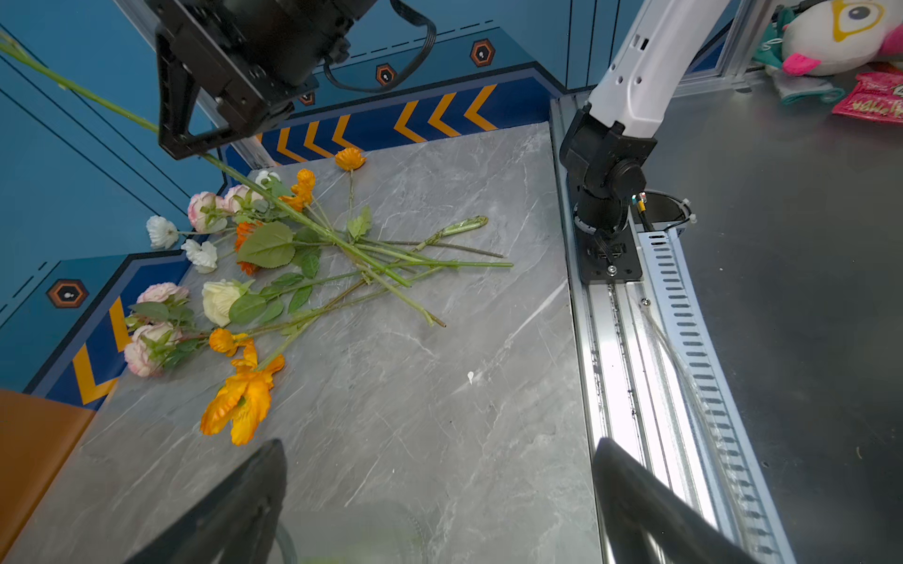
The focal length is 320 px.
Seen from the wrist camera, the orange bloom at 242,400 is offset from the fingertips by 18.5 cm to the left.
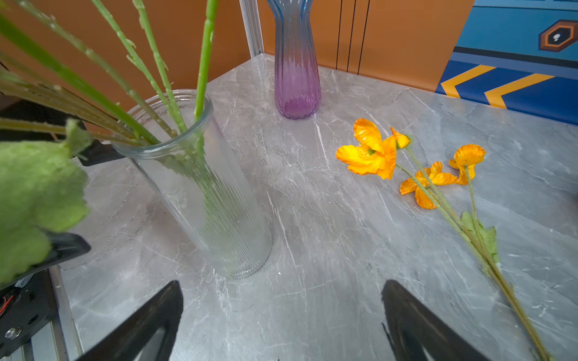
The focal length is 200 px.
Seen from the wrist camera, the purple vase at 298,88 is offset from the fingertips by 3.8 cm to the right.
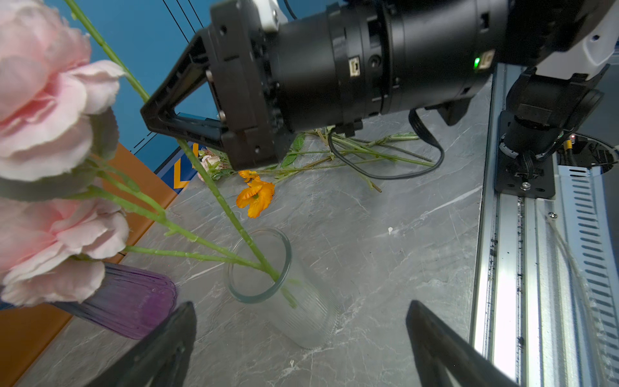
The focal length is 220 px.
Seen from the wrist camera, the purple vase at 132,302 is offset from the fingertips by 28.5 cm to the left.
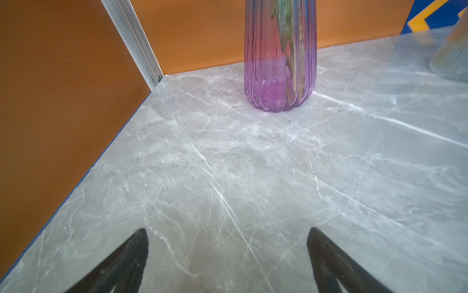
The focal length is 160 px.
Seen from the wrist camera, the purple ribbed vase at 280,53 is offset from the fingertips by 7.0 cm to the right.
